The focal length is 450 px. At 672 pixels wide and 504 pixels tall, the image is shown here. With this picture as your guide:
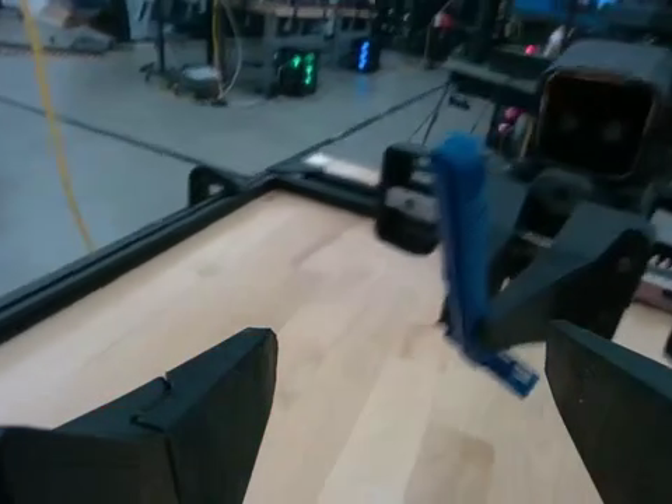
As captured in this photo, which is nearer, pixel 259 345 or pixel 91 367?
pixel 259 345

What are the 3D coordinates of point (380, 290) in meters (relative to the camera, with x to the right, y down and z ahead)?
(0.045, 0.039, 0.452)

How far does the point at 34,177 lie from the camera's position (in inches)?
97.47

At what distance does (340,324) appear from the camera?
399 mm

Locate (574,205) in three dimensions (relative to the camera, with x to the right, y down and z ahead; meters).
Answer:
(0.103, -0.020, 0.188)

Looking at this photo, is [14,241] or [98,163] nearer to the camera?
[14,241]

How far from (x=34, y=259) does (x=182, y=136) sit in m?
1.665

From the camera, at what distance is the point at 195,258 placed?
0.460 metres

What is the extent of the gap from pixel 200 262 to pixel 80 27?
229.77 inches

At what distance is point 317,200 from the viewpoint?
0.612 metres

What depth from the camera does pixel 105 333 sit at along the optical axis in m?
0.358

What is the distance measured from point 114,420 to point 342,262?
16.86 inches

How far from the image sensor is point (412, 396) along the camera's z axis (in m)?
0.335

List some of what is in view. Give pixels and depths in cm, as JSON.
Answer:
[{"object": "stick", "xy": [461, 240], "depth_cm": 11.9}]

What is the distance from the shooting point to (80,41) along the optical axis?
5118mm

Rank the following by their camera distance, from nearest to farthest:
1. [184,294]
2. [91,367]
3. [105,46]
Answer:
[91,367] → [184,294] → [105,46]

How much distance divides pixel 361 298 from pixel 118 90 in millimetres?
4371

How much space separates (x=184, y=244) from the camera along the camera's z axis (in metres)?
0.480
